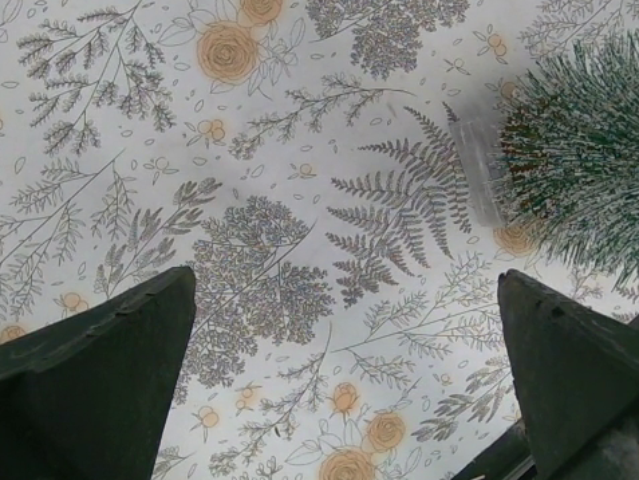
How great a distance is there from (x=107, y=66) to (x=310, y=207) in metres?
0.16

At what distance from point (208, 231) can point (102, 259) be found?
7.0 cm

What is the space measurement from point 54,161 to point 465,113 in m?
0.28

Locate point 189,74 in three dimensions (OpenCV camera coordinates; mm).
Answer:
(-85, -109, 344)

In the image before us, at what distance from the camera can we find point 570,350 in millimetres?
99

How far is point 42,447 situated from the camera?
0.08 meters

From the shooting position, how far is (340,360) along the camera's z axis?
0.37 metres

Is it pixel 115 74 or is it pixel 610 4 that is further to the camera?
pixel 610 4

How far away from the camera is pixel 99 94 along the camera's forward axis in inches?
13.41

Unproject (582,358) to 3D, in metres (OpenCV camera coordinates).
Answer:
(0.048, 0.022, 0.094)

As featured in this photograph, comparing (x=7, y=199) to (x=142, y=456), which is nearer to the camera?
(x=142, y=456)

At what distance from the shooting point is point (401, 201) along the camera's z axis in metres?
0.36

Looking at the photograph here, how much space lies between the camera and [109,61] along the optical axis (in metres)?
0.34

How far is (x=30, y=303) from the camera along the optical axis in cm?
34.9

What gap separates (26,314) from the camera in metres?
0.35

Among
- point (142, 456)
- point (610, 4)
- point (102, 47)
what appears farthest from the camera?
point (610, 4)

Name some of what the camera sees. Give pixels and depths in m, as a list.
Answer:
- dark rail (481, 476): 0.391 m

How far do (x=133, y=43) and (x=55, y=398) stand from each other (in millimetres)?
308
